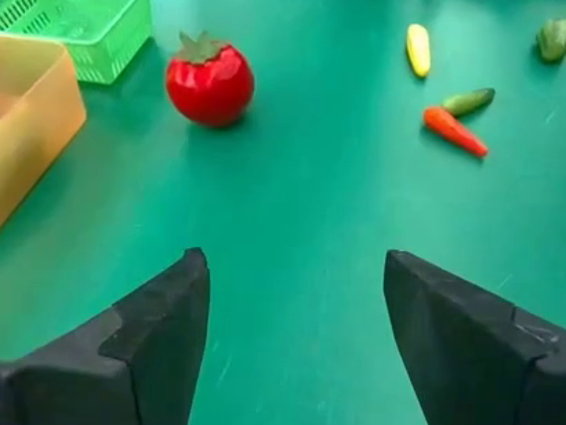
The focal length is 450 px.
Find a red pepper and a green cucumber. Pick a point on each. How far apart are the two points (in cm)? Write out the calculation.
Red pepper: pixel (439, 119), depth: about 33.9 cm
Green cucumber: pixel (464, 102), depth: about 34.8 cm
Gap across the image: about 2.8 cm
Depth gap = 34.8 - 33.9 = 0.9 cm
Straight-line distance = sqrt(gap across the image^2 + depth gap^2) = sqrt(2.8^2 + 0.9^2) = 2.9 cm
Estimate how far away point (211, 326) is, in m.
0.271
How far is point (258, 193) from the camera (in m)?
0.328
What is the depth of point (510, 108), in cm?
35.5
